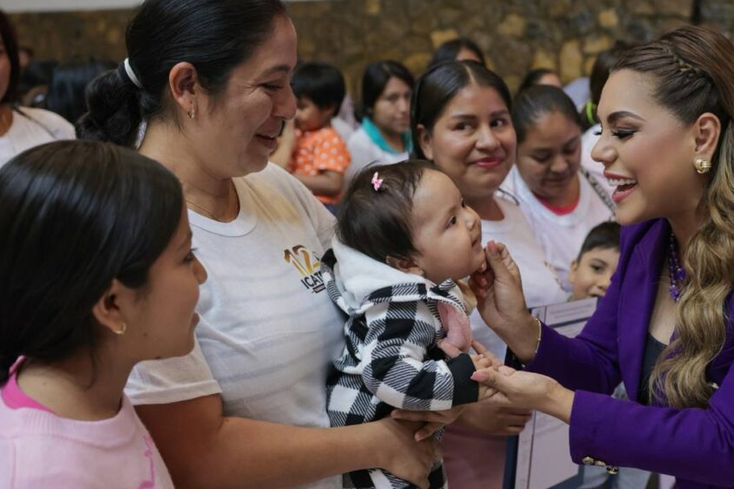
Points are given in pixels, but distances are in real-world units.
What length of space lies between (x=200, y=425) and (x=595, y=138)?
7.87 ft

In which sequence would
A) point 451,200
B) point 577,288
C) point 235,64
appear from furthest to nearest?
1. point 577,288
2. point 451,200
3. point 235,64

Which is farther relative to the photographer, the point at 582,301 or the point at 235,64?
the point at 582,301

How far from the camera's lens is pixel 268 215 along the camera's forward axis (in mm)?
1582

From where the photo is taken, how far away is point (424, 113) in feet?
7.53

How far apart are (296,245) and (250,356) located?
0.89ft

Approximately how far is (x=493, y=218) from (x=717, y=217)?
811mm

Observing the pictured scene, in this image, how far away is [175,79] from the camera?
1.41 metres

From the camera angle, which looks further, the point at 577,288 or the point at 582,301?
the point at 577,288

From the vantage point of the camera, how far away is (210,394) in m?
1.33

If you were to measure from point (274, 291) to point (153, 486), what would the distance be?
403 millimetres

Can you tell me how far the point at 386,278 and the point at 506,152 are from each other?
0.78 meters

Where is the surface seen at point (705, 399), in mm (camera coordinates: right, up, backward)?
(587, -269, -1491)

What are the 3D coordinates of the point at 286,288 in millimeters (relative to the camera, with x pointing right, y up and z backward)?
(-138, -76, -1484)

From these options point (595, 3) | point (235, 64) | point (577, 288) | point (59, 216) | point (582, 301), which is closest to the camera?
point (59, 216)

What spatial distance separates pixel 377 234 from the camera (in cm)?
165

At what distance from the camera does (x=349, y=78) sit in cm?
772

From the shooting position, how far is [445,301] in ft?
5.23

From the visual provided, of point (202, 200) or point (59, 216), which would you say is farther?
point (202, 200)

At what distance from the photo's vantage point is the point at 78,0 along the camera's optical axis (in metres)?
8.27

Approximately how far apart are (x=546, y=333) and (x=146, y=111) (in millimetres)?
922

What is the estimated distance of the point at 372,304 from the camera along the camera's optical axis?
1.53m

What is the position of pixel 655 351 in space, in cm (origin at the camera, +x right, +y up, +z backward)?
(56, -21, -168)
